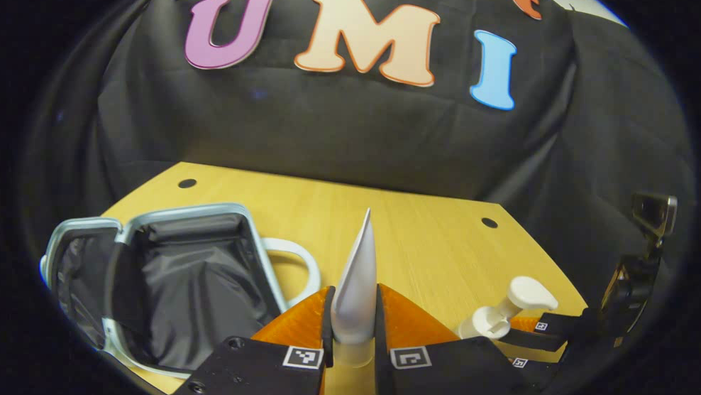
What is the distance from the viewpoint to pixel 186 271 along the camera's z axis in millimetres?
266

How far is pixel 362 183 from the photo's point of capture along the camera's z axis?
0.64 m

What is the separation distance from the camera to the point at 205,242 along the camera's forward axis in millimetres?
327

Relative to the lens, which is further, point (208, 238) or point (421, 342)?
point (208, 238)

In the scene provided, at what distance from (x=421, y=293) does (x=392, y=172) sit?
1.285 ft

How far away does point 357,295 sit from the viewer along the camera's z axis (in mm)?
109

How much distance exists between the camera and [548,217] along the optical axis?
0.68 m

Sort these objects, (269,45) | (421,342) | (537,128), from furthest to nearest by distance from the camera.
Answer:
(537,128) > (269,45) > (421,342)

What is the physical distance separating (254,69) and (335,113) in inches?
10.02

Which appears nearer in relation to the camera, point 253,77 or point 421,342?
point 421,342

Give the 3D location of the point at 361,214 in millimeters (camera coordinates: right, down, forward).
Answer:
(25, 44, 522)

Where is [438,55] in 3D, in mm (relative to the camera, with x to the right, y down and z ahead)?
(225, -418, 446)

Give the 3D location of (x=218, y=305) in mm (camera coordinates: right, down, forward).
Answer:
(-179, 166, 236)

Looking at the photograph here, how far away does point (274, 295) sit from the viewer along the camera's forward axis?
9.34 inches

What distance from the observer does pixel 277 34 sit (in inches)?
15.81

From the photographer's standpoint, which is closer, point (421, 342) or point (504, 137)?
point (421, 342)

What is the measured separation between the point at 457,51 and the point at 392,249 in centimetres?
58.9

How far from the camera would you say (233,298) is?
0.25m

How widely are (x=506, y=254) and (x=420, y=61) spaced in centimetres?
56.8

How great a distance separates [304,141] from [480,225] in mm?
539

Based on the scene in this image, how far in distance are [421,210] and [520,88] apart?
545mm

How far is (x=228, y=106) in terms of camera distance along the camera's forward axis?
0.50m

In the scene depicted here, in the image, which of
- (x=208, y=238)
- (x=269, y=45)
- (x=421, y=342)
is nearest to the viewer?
(x=421, y=342)
